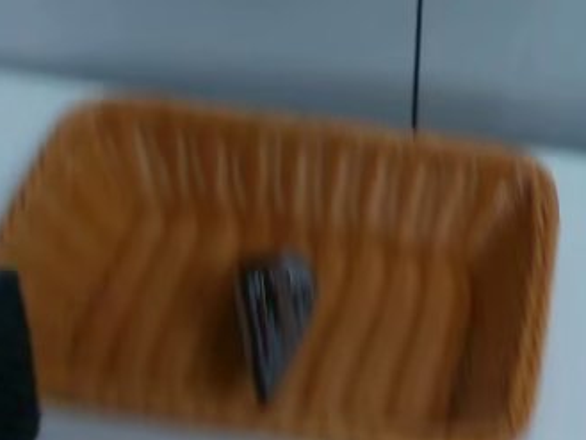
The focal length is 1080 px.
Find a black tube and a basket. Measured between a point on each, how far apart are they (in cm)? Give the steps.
Black tube: pixel (276, 317), depth ≈ 53.7 cm
Basket: pixel (412, 303), depth ≈ 63.8 cm
Gap across the image ≈ 6.5 cm
Depth gap = 63.8 − 53.7 = 10.1 cm
Total distance = √(gap across the image² + depth gap²) = √(6.5² + 10.1²) = 12.0 cm
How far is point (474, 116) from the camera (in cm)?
75.4
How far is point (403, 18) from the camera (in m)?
0.686
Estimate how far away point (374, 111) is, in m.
0.763
